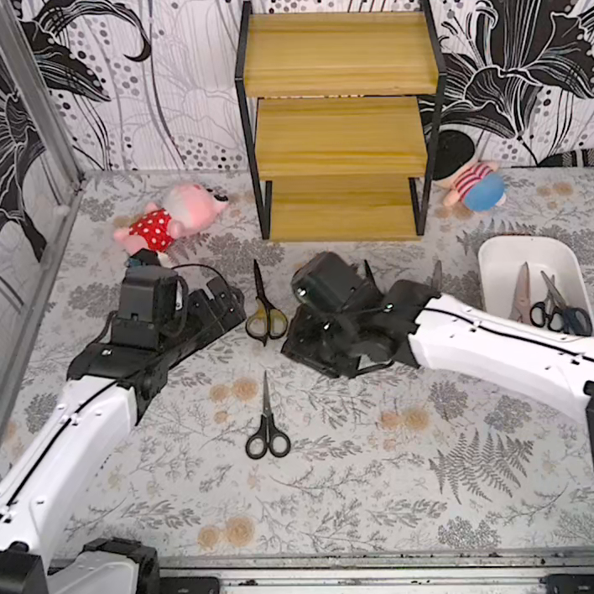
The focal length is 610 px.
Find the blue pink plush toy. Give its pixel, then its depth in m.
(480, 188), 1.138 m
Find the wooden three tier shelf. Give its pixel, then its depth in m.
(339, 106), 1.134 m
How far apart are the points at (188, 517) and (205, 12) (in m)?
0.768
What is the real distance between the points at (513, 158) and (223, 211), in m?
0.597
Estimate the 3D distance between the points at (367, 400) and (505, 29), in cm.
66.0
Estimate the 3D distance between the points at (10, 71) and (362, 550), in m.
0.938
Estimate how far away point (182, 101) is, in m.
1.149
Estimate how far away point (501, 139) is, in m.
1.221
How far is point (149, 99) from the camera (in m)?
1.138
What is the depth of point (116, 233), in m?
1.077
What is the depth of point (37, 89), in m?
1.080
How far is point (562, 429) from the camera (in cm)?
89.9
